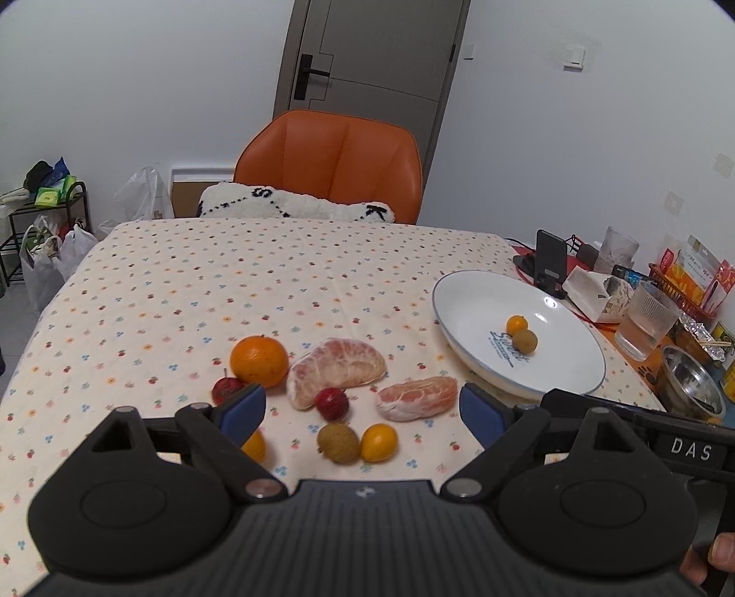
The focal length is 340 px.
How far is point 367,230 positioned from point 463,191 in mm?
1174

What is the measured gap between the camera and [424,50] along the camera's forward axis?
138.4cm

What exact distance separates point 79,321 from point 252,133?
4.898 feet

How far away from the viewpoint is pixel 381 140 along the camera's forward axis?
2.561ft

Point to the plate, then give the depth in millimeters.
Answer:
(468, 303), 379 millimeters

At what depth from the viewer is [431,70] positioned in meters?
1.461

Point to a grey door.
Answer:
[367, 68]

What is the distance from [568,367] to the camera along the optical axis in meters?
0.322

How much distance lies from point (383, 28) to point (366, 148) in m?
1.086

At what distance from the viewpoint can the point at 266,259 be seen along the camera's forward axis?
1.334ft

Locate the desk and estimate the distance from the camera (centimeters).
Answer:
(229, 275), 36.3 centimeters

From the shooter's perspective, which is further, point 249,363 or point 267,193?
point 267,193

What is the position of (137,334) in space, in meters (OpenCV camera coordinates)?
(-0.204, 0.024, 0.258)

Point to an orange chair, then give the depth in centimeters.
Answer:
(336, 160), 82.4 centimeters

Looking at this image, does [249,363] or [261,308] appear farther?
[261,308]

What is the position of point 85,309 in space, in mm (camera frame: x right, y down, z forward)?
(-285, 3, 262)

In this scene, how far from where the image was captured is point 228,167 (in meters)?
1.494

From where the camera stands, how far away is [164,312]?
29.0 cm

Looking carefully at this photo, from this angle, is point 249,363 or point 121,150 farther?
point 121,150

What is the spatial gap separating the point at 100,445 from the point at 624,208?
3.722 ft

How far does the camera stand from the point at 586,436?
7.1 cm
